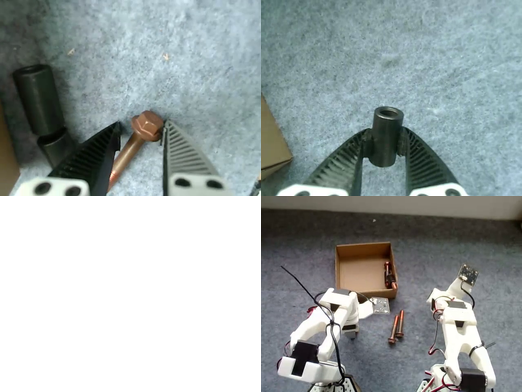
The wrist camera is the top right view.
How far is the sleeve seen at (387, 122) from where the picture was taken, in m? 0.102 m.
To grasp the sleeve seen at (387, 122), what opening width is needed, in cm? 1.7 cm.
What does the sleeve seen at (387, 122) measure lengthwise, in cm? 3.7 cm.
